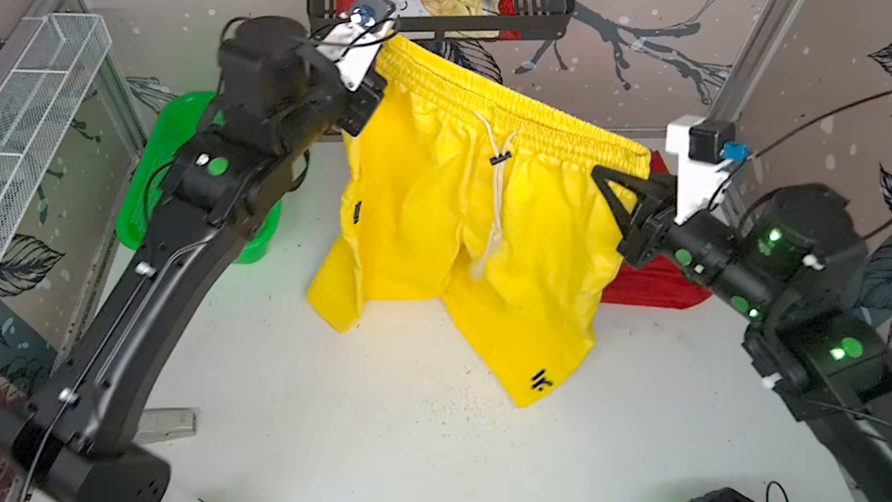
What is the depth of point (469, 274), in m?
0.809
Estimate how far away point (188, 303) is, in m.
0.450
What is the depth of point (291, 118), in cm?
49.9
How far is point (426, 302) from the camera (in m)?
0.992
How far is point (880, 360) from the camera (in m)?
0.459
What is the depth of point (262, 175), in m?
0.472
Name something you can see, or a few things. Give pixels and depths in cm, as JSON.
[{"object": "white wire mesh basket", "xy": [58, 55], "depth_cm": 92.9}]
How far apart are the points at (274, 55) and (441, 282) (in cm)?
55.8
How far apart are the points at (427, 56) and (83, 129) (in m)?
0.749
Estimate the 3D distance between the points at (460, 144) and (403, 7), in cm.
29.0
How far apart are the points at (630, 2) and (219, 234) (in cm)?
89.0
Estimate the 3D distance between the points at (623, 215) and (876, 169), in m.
0.502
